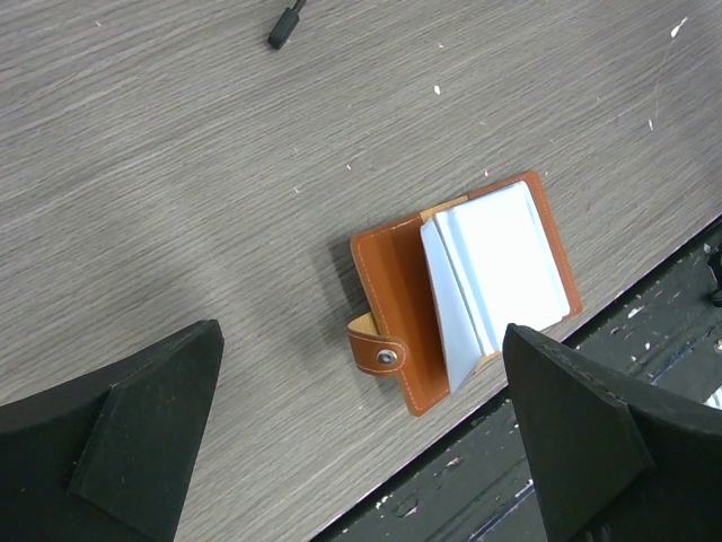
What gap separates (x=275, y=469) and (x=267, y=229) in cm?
13.2

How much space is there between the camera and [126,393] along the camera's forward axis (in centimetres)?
9.2

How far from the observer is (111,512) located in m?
0.086

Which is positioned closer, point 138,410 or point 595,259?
point 138,410

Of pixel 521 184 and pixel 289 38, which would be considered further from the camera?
pixel 521 184

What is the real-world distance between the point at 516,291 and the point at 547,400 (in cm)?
20.5

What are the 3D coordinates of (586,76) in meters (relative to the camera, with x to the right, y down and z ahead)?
(0.164, -0.142, 0.350)

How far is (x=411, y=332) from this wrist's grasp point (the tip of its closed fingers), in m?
0.119

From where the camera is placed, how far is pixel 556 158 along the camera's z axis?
0.339m

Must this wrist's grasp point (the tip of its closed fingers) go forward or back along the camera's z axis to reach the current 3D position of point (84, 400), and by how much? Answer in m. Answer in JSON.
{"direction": "back", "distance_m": 0.065}

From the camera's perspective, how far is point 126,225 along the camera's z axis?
24.7cm

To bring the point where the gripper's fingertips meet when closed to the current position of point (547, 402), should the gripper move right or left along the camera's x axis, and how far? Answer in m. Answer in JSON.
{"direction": "right", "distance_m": 0.044}

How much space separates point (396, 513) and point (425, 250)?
0.519 ft

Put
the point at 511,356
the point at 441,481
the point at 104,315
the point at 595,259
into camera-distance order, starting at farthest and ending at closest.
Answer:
1. the point at 595,259
2. the point at 441,481
3. the point at 104,315
4. the point at 511,356

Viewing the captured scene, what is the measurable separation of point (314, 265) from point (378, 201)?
5.6cm

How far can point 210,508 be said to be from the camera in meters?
0.255

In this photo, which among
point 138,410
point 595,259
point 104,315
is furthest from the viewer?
point 595,259

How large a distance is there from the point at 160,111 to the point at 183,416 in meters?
0.190

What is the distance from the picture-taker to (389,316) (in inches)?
10.18

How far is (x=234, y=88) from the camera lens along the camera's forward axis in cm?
26.7

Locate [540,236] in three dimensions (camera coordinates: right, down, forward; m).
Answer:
(0.118, -0.023, 0.317)

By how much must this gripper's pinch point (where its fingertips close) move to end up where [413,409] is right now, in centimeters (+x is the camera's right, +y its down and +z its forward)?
(2.9, 5.6, 11.3)

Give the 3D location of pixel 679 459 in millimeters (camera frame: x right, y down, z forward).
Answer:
(43, 26, 65)

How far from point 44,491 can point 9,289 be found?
0.202 meters

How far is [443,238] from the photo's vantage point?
0.976ft

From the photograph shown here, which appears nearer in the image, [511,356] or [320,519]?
[511,356]

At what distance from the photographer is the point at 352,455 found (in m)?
0.282
